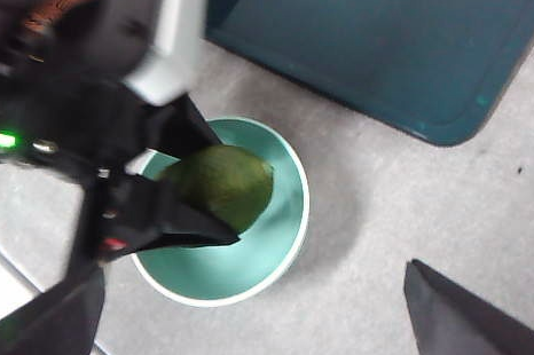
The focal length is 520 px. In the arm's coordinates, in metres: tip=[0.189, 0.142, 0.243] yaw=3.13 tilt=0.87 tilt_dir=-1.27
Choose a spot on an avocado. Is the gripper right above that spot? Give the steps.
Avocado: at (219, 184)
Going straight down, the gripper lands at: (375, 354)
Error right in the picture ≈ -0.058 m
Error up in the picture ≈ 0.072 m
Picture right, in the arm's axes = (cos(yaw), sin(yaw)) = (cos(3.13), sin(3.13)) = (-1.000, 0.012)
Picture up, in the arm's axes = (-sin(yaw), cos(yaw)) = (-0.012, -1.000)
Move = error right * picture right + error up * picture up = -0.058 * (-1.000, 0.012) + 0.072 * (-0.012, -1.000) = (0.057, -0.073) m
New position = tip + move = (0.189, 0.142) + (0.057, -0.073) = (0.246, 0.069) m
Length of the move = sqrt(0.057^2 + (-0.073)^2) = 0.093 m
Lined up (within 0.02 m)? 0.093 >= 0.02, so no
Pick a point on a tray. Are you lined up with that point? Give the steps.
Tray: at (382, 7)
Going straight down, the gripper lands at: (375, 354)
Error right in the picture ≈ 0.028 m
Error up in the picture ≈ 0.245 m
Picture right, in the arm's axes = (cos(yaw), sin(yaw)) = (cos(3.13), sin(3.13)) = (-1.000, 0.012)
Picture up, in the arm's axes = (-sin(yaw), cos(yaw)) = (-0.012, -1.000)
Move = error right * picture right + error up * picture up = 0.028 * (-1.000, 0.012) + 0.245 * (-0.012, -1.000) = (-0.031, -0.245) m
New position = tip + move = (0.189, 0.142) + (-0.031, -0.245) = (0.158, -0.103) m
Length of the move = sqrt((-0.031)^2 + (-0.245)^2) = 0.247 m
Lined up (within 0.02 m)? 0.247 >= 0.02, so no
